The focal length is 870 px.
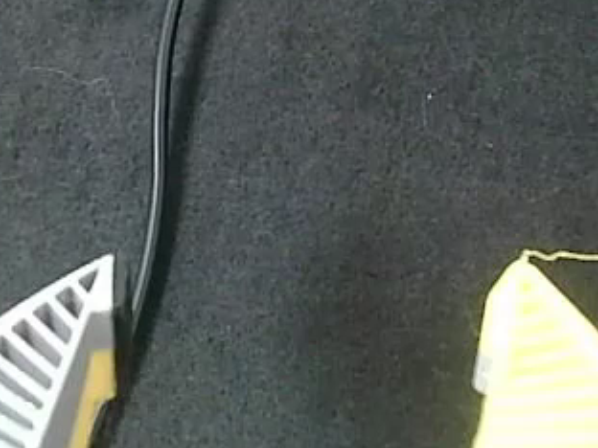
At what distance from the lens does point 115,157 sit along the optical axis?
18.4 cm

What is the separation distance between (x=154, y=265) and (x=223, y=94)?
39 millimetres

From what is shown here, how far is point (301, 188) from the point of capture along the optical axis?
179 millimetres

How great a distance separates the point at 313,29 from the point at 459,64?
30 mm

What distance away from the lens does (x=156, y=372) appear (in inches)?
7.00

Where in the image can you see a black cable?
(165, 66)

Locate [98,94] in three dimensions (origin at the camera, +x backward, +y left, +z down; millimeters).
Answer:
(-186, 44, -28)

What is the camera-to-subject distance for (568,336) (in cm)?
11.6

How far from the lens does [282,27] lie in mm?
183

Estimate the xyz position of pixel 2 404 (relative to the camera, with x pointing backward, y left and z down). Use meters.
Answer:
(-0.096, 0.033, 0.020)

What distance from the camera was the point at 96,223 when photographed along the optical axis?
18.3 centimetres

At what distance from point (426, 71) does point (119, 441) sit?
96mm

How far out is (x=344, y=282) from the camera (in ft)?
0.577

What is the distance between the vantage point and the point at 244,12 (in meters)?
0.185

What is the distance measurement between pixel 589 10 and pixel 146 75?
9.0 centimetres
